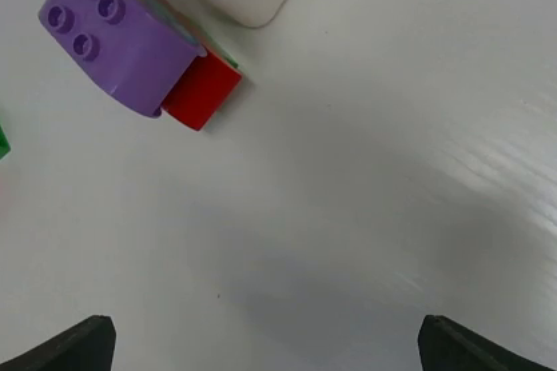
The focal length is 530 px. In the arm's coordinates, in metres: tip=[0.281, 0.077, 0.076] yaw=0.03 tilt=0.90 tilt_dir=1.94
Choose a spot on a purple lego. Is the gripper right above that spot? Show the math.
Purple lego: at (123, 39)
Going straight down, the gripper lands at: (345, 299)
Gap right in the image ≈ -0.058 m
Gap up in the image ≈ 0.096 m
Image right, in the arm's axes = (cos(yaw), sin(yaw)) = (cos(0.03), sin(0.03)) = (1.000, 0.030)
Image up, in the arm's axes = (-sin(yaw), cos(yaw)) = (-0.030, 1.000)
Move = gap right * image right + gap up * image up = -0.058 * (1.000, 0.030) + 0.096 * (-0.030, 1.000) = (-0.061, 0.094) m
New position = tip + move = (0.281, 0.077) + (-0.061, 0.094) = (0.220, 0.171) m
Length of the move = sqrt((-0.061)^2 + 0.094^2) = 0.112 m
Lined up (within 0.02 m)? 0.112 >= 0.02, so no
